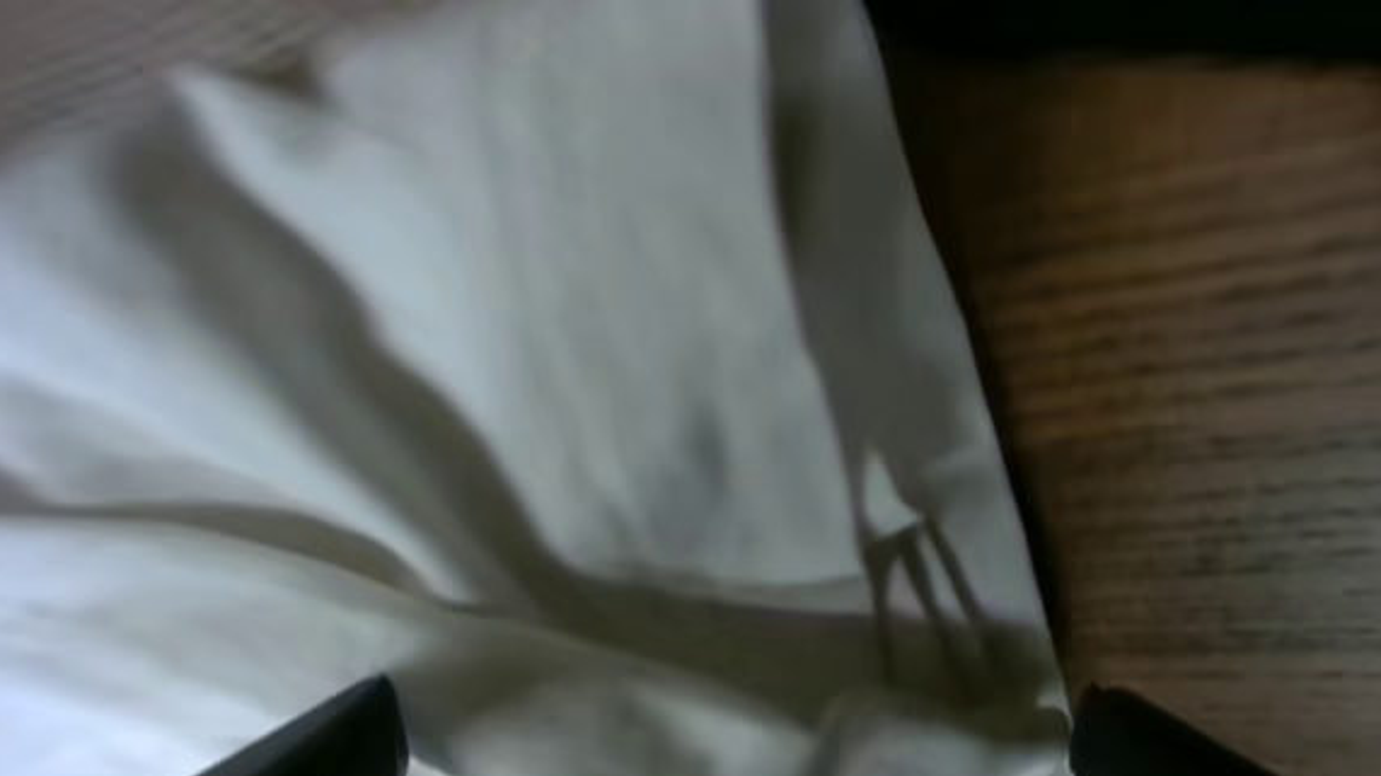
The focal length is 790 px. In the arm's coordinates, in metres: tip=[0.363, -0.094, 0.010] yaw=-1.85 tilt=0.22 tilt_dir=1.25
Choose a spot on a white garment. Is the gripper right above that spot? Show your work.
White garment: pixel (436, 433)
Going straight down, the gripper lands at: (782, 627)
Gap right in the picture: about -0.051 m
Gap up in the picture: about 0.024 m
Picture right, in the arm's axes = (cos(yaw), sin(yaw)) = (cos(-1.85), sin(-1.85)) = (-0.276, -0.961)
Picture up, in the arm's axes = (-sin(yaw), cos(yaw)) = (0.961, -0.276)
Move = gap right * picture right + gap up * picture up = -0.051 * (-0.276, -0.961) + 0.024 * (0.961, -0.276) = (0.037, 0.042) m
New position = tip + move = (0.363, -0.094) + (0.037, 0.042) = (0.400, -0.052) m
Length of the move = sqrt(0.037^2 + 0.042^2) = 0.056 m
Lined up (within 0.02 m)? 0.056 >= 0.02, so no
